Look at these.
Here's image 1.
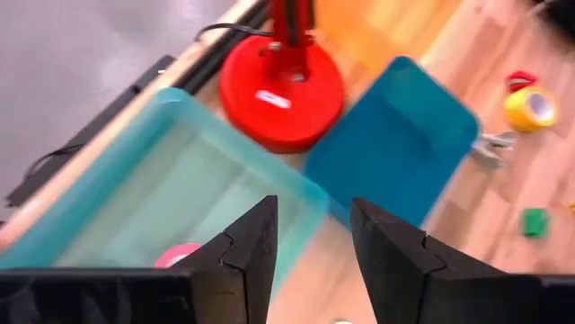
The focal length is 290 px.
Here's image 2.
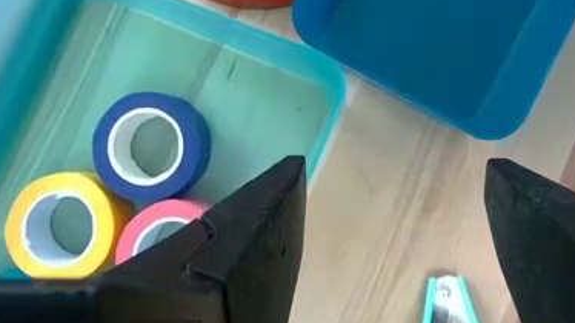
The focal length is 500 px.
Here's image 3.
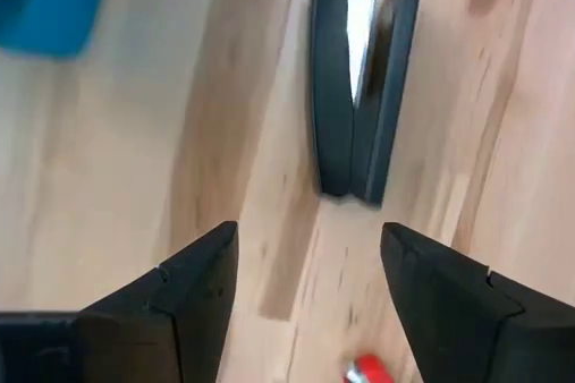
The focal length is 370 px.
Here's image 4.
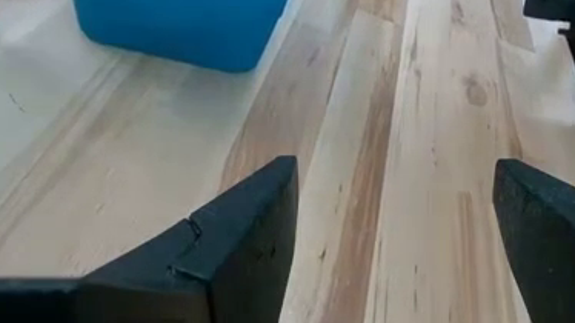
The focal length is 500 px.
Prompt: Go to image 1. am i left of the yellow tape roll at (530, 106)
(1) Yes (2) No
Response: (1)

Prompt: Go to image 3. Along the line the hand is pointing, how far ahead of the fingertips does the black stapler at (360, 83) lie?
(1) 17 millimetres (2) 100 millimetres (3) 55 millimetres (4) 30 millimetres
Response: (2)

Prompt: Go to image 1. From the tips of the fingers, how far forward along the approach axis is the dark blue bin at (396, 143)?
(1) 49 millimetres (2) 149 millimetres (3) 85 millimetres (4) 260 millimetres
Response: (4)

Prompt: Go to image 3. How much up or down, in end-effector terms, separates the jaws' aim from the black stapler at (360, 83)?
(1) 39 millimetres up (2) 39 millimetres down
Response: (1)

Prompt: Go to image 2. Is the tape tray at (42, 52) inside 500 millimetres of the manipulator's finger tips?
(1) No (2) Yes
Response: (2)

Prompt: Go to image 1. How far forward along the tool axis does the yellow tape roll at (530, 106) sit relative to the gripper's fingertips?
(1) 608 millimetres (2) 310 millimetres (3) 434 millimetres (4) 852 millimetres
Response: (2)

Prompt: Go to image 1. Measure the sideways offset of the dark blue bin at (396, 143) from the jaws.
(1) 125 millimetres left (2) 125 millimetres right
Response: (2)

